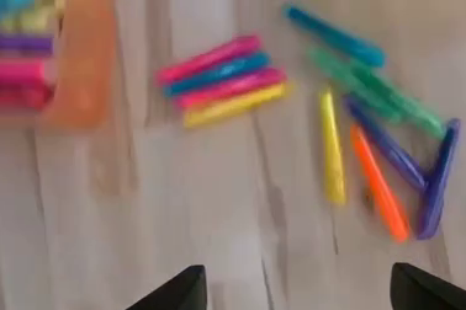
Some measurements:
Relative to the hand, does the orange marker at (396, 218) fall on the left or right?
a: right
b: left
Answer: a: right
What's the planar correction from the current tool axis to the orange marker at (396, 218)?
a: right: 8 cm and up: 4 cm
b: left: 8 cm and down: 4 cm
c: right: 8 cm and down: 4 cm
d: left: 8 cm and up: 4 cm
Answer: c: right: 8 cm and down: 4 cm
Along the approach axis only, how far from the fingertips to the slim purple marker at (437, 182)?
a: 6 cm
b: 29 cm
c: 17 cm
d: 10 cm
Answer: c: 17 cm
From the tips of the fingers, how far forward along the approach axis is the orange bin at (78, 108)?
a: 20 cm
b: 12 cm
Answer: a: 20 cm
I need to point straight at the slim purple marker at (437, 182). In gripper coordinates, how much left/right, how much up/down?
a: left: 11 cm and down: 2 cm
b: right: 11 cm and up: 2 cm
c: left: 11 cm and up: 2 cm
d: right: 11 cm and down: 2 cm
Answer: d: right: 11 cm and down: 2 cm
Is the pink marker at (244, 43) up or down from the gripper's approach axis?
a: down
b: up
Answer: b: up
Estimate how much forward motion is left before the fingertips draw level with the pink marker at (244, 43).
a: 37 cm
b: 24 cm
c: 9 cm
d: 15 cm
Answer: b: 24 cm
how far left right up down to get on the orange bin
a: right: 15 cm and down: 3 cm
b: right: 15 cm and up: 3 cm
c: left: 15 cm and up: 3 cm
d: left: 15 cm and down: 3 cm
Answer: c: left: 15 cm and up: 3 cm
